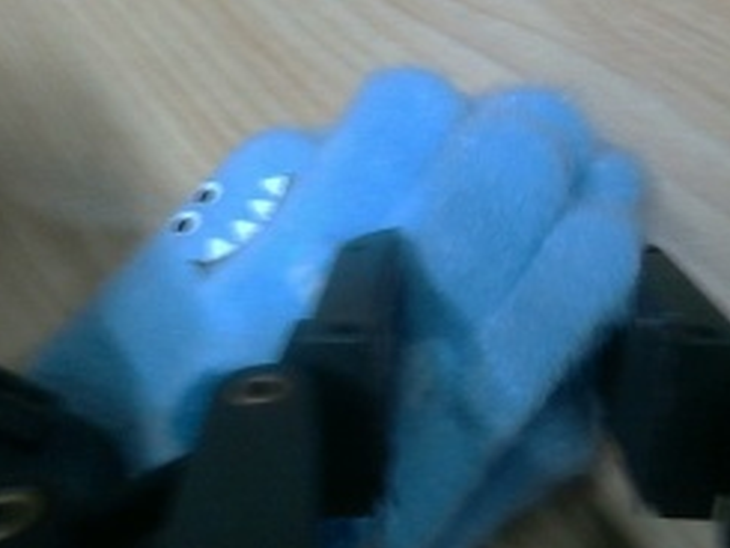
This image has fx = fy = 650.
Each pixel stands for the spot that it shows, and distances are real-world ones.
A straight line from the spot at pixel (123, 290) to the spot at pixel (659, 504) would be 79 mm long.
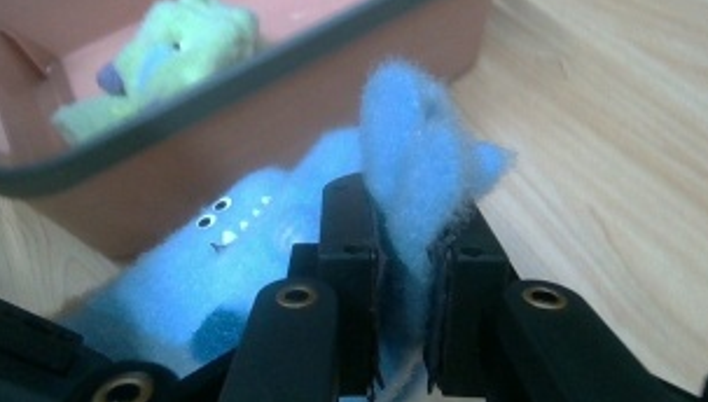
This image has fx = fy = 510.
A straight line from the spot at pixel (636, 176) to the spot at pixel (445, 286) would be 218 mm long.
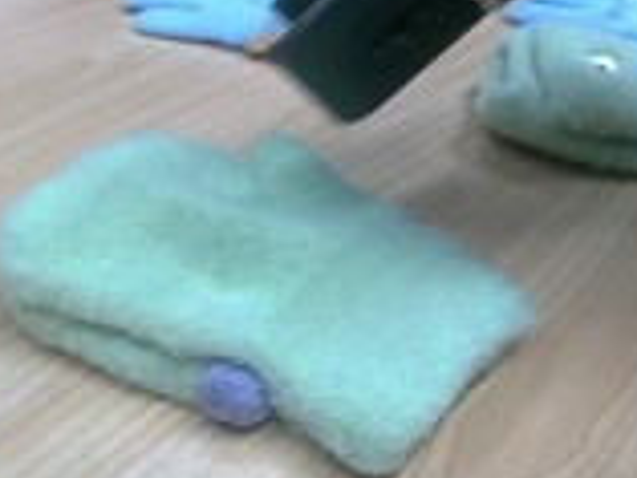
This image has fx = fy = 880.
A straight line from the spot at pixel (2, 261) to the spot at pixel (363, 419) would be 88 mm long.
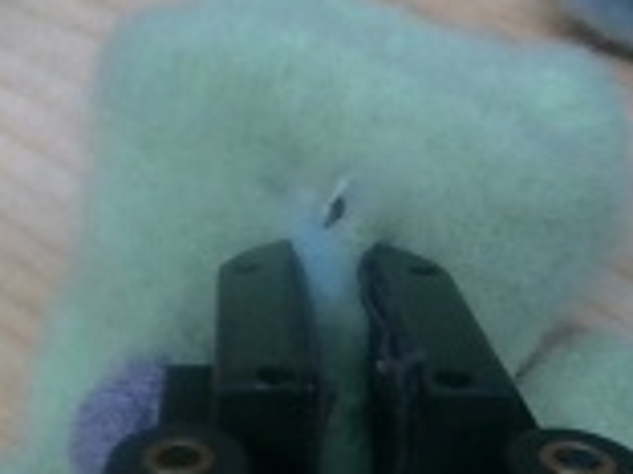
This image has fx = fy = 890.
A straight line from the spot at pixel (566, 30) to the spot at pixel (237, 285) would be 88 mm long.
